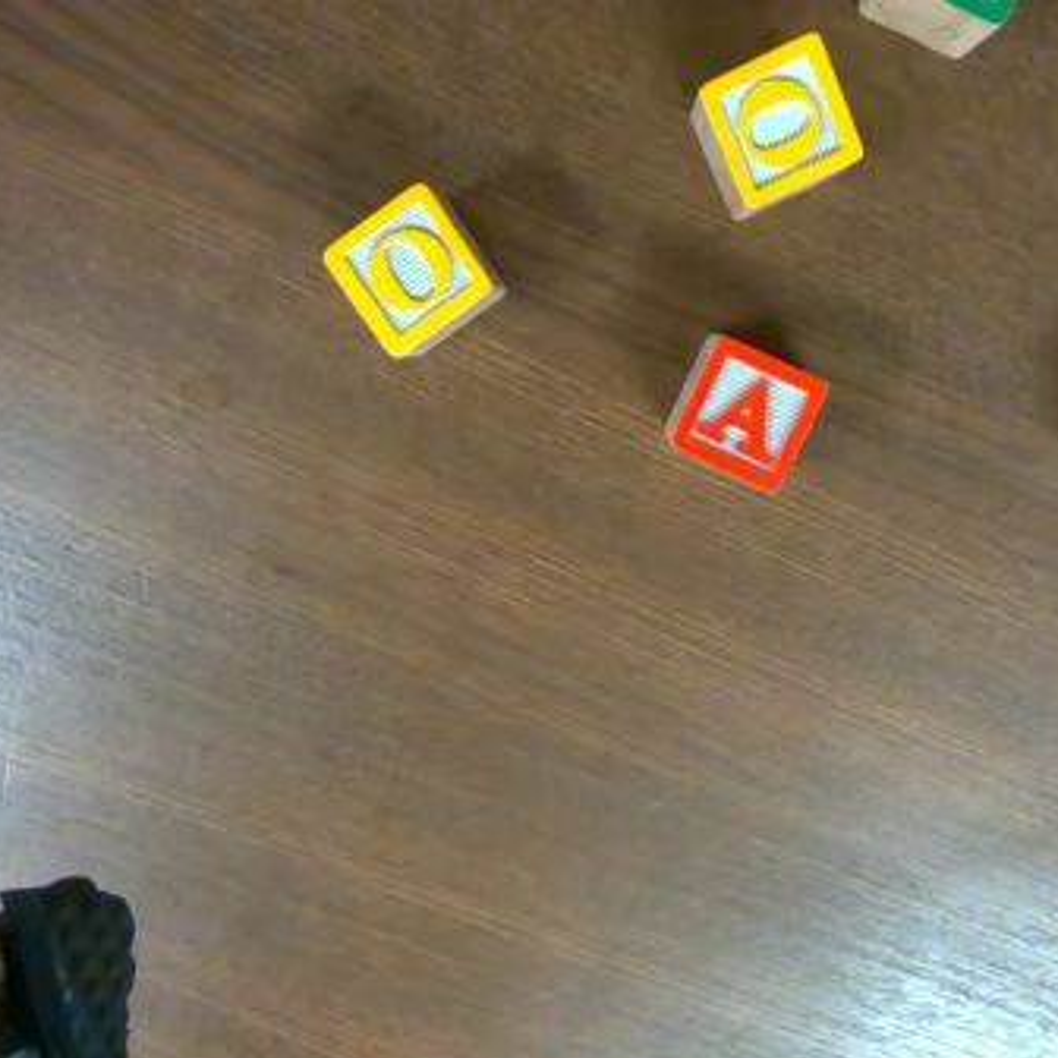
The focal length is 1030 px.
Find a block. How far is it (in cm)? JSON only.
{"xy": [773, 121], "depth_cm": 23.5}
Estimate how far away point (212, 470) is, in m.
0.284
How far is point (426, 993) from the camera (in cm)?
32.3
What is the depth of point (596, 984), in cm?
32.3
